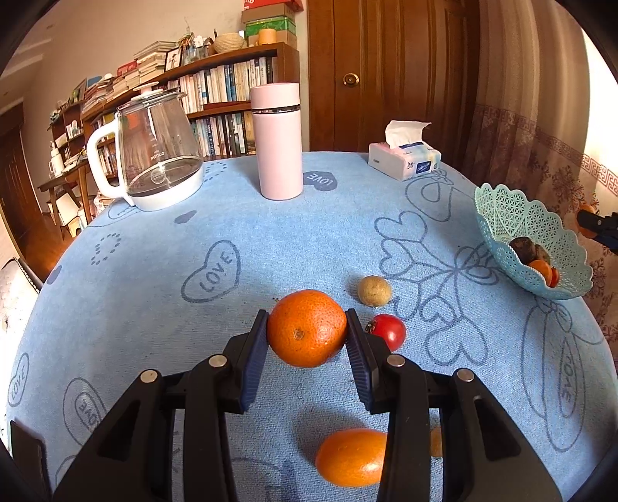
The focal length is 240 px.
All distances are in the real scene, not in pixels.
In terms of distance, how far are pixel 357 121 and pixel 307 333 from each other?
3.803ft

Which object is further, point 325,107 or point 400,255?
point 325,107

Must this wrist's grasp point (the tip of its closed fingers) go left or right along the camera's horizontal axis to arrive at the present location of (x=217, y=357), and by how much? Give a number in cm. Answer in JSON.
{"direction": "left", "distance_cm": 3.3}

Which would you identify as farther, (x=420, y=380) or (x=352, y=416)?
(x=352, y=416)

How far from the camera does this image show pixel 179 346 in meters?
0.16

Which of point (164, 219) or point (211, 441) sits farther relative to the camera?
point (164, 219)

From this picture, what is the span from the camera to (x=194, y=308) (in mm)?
188

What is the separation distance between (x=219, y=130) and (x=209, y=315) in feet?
3.65

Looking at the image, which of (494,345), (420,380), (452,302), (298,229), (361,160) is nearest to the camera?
(420,380)

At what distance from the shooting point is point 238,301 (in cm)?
19.7

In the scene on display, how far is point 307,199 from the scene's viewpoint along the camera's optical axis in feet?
1.07

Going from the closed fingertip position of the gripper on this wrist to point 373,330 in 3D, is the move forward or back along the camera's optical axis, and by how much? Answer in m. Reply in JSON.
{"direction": "forward", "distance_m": 0.023}

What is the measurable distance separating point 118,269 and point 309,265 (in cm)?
22.4

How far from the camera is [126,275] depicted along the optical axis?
0.688 feet

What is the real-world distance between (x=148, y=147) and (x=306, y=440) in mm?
402

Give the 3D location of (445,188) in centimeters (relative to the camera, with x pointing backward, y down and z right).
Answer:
(-36.1, -11.8, 24.7)

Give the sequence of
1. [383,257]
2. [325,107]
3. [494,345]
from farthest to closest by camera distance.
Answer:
[325,107] → [383,257] → [494,345]

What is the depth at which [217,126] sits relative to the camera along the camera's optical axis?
98.8 centimetres

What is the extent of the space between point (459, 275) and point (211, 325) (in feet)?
0.79

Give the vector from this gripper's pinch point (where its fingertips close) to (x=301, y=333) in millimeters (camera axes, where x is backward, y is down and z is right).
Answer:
(32, -1, -2)

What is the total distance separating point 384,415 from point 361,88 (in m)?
1.19

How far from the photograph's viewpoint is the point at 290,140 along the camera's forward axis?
0.28 m

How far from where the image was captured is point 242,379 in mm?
71

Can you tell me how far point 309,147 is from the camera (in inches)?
45.21

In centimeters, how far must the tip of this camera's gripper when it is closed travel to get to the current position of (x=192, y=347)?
10.2

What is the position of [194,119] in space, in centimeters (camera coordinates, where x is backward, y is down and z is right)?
(-97.2, -68.9, -57.1)

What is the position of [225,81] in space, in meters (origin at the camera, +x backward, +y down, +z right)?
(-0.834, -0.797, -0.375)
